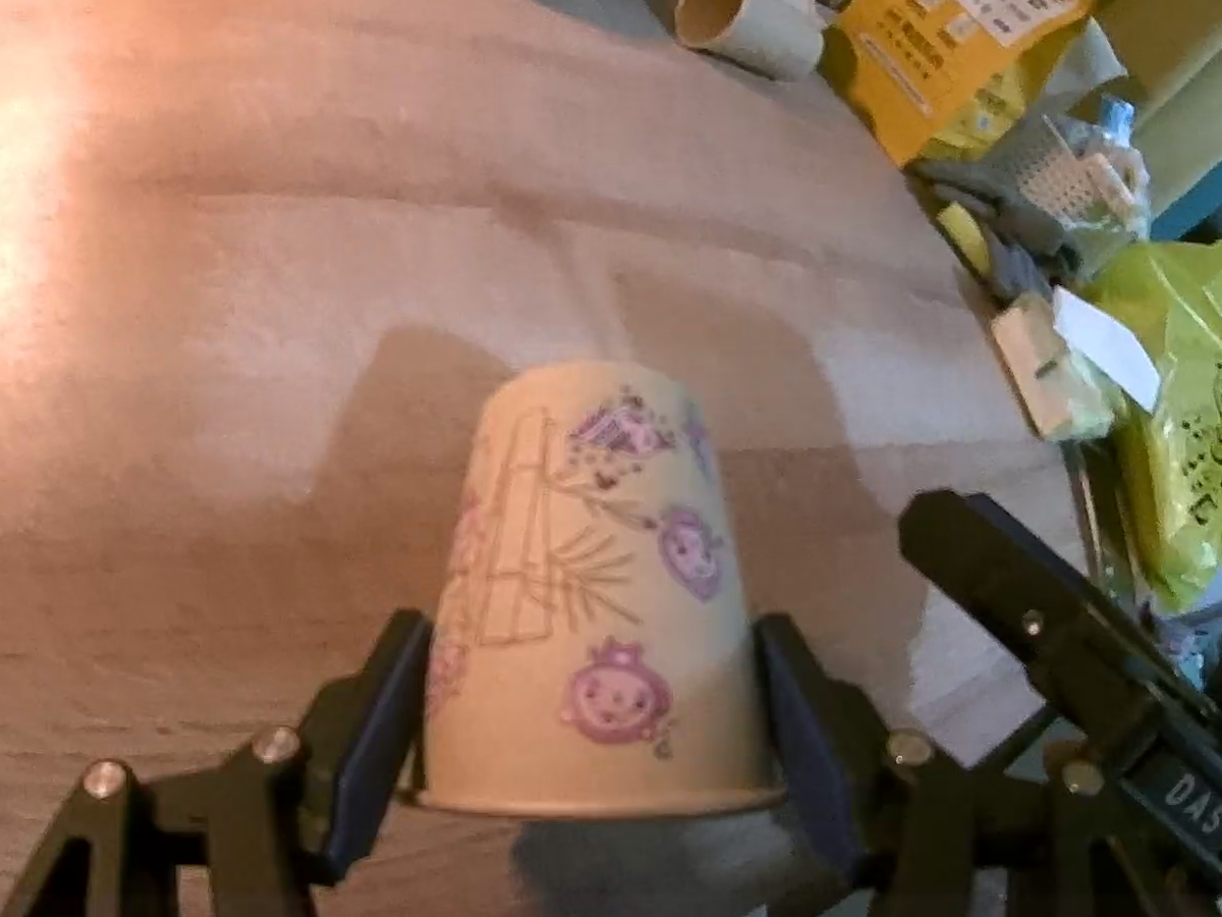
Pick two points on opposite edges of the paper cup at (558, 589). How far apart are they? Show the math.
Actual size ≈ 5.1 cm
Opposite edges: (445, 589), (742, 589)
Apparent size = 742 − 445 = 297 px
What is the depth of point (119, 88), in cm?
15.3
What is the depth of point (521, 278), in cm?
19.9
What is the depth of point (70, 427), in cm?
11.9
